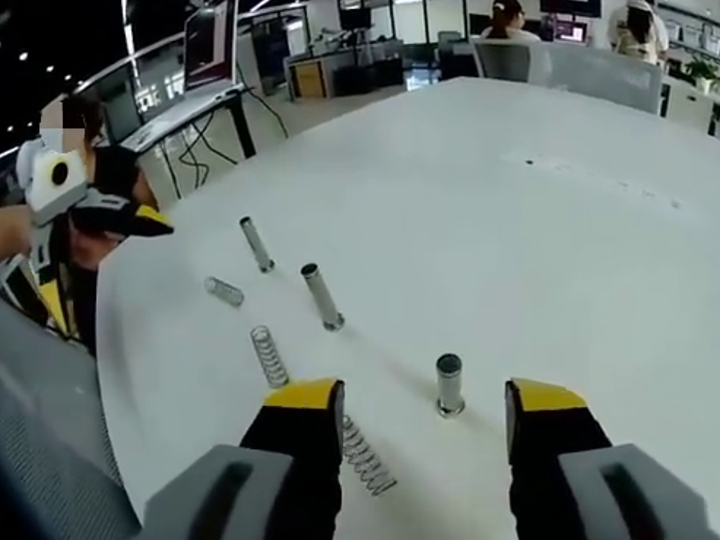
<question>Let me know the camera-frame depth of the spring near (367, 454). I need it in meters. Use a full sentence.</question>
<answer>The estimated depth of the spring near (367, 454) from the camera is 0.155 meters.</answer>
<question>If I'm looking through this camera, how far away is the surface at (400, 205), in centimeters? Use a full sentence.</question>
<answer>The camera is separated from the surface at (400, 205) by 35.0 centimeters.</answer>
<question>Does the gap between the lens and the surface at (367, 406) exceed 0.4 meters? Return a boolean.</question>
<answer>False</answer>
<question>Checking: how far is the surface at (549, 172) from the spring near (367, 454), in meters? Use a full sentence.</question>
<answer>The vector from the surface at (549, 172) to the spring near (367, 454) has a length of 0.403 meters.</answer>
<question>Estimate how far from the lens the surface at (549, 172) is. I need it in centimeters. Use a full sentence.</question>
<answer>The distance from the camera to the surface at (549, 172) is 35.3 centimeters.</answer>
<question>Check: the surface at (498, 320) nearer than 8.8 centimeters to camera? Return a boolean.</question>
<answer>False</answer>
